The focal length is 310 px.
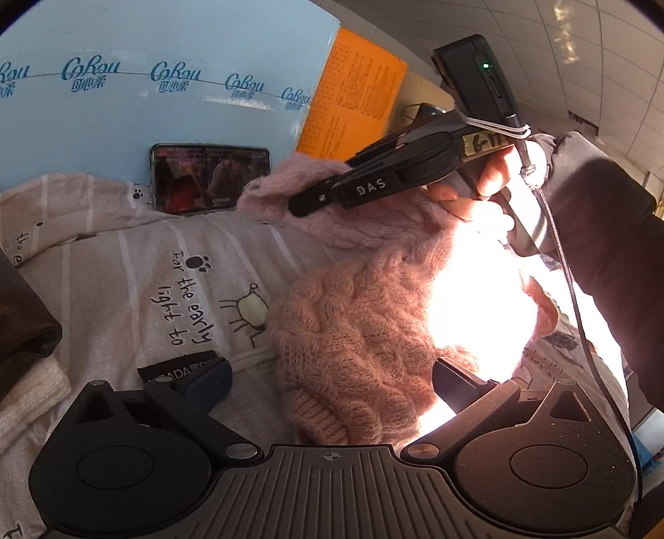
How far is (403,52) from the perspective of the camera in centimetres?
401.3

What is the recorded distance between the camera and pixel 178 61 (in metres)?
0.199

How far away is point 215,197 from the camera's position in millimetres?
298

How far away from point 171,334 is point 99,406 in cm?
7.6

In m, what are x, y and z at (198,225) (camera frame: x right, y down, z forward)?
(-0.114, -0.051, 0.241)

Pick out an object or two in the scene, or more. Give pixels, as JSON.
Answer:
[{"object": "sweater", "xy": [357, 332]}]

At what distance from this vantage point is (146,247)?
187mm

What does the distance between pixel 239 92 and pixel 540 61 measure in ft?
12.908

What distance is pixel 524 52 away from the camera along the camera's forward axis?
2248mm

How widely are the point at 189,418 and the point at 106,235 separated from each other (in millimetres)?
182

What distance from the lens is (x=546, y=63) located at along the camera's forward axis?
2.164m

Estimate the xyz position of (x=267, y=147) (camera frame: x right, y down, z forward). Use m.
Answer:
(-0.082, -0.172, 0.353)

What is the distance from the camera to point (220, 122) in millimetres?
280

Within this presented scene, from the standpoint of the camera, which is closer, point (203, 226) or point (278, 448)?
point (278, 448)

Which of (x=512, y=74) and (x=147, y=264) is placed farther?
(x=512, y=74)

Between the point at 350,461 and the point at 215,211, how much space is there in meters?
0.298

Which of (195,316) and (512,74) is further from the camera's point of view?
(512,74)

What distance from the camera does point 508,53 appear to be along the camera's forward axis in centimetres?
251.4
